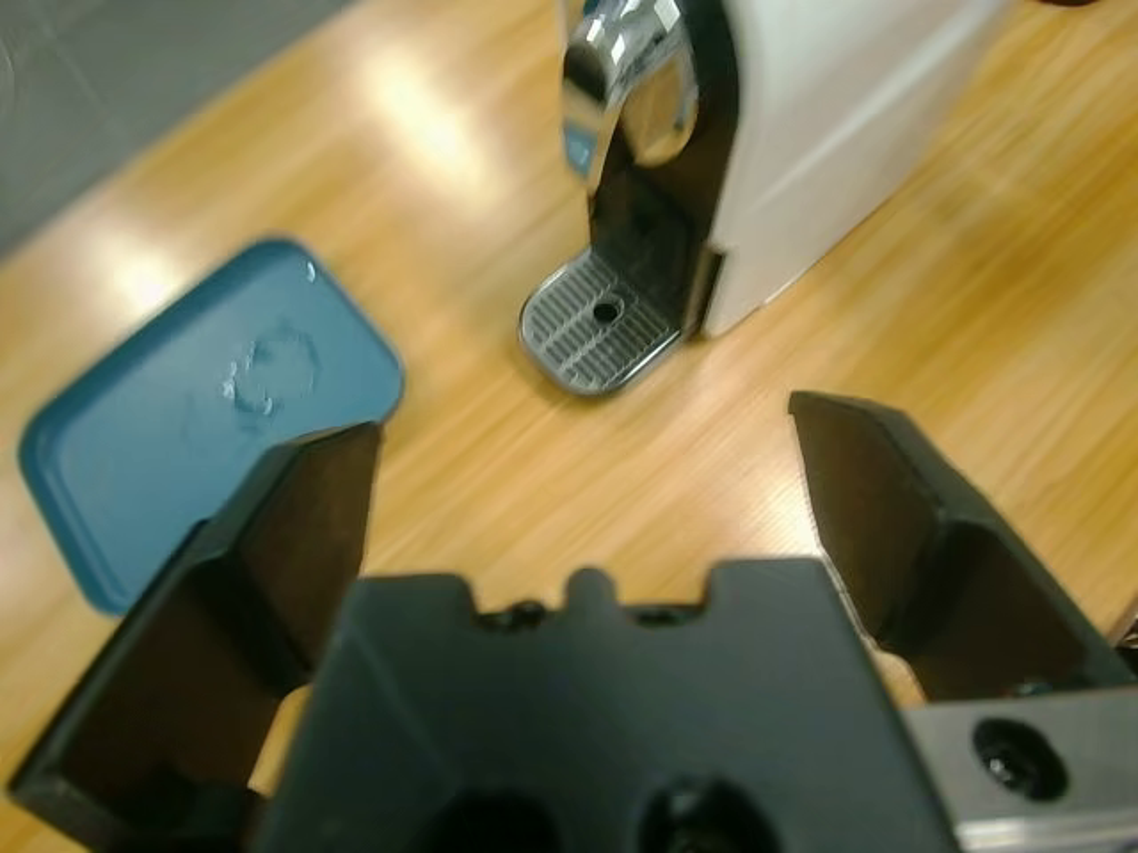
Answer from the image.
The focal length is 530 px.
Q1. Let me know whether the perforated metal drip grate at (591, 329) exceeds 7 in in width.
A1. no

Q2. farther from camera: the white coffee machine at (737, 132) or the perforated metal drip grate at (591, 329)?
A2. The perforated metal drip grate is further away.

